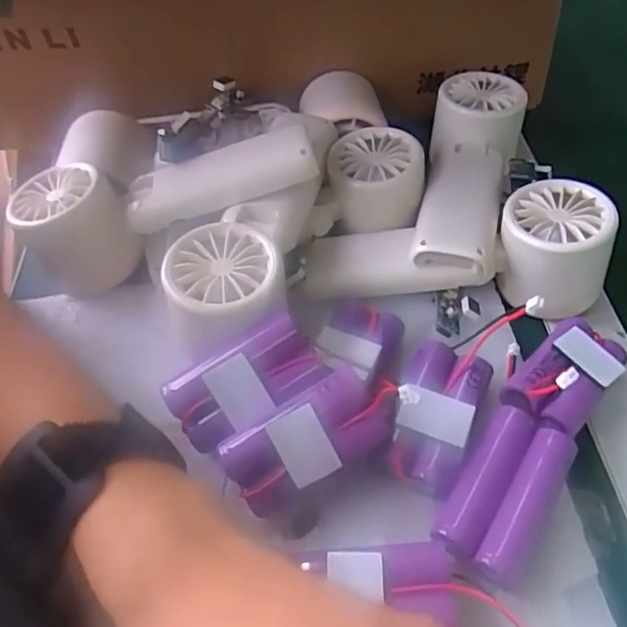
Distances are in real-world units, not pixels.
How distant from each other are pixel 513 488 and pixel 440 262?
118mm

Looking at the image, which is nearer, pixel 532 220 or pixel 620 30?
pixel 532 220

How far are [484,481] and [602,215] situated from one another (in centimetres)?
15.0

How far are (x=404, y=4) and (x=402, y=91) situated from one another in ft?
0.395

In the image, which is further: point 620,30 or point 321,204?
point 620,30

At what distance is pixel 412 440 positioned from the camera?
26.1 cm

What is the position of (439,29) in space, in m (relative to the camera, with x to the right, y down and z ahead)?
(0.112, -0.253, 0.529)

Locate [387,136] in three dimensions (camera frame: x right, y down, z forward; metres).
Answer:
(0.043, -0.103, 0.347)

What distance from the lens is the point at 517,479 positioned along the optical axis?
0.824 ft

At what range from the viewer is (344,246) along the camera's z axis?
1.110ft

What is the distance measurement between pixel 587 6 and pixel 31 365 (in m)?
0.686

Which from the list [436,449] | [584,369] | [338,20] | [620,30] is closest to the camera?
[436,449]

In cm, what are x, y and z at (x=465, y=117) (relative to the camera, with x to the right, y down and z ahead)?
(9.4, -12.1, 37.0)

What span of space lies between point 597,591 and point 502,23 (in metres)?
0.478

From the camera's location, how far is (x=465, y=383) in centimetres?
27.5

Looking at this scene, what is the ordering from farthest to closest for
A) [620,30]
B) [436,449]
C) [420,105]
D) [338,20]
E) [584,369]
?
[620,30]
[338,20]
[420,105]
[584,369]
[436,449]

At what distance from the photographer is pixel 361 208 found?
0.333 m

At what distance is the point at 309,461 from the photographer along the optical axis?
247 millimetres

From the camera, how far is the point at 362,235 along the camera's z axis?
342 millimetres

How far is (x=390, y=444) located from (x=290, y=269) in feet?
0.356

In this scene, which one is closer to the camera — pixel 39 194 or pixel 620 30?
pixel 39 194

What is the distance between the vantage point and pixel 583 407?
277mm

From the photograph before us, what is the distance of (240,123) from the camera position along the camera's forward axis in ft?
1.261
